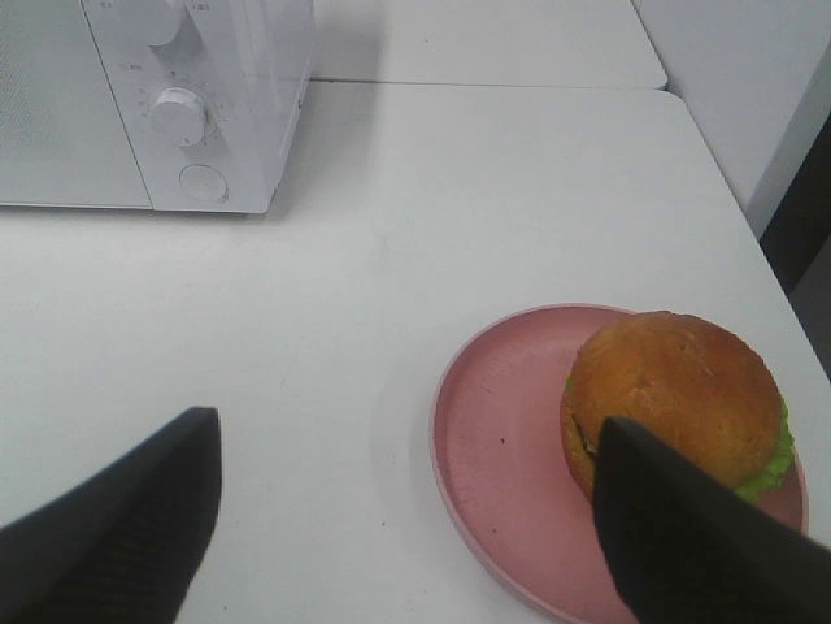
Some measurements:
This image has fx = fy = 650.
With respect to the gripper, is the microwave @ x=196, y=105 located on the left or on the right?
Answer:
Left
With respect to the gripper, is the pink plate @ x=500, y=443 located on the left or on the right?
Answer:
Right
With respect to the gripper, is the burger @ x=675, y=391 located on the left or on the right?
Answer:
Right
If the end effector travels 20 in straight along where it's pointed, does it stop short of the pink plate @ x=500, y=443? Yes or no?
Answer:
No
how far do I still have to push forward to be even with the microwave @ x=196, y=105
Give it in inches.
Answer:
Roughly 14 in
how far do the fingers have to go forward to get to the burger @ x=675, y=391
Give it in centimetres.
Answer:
Roughly 16 cm
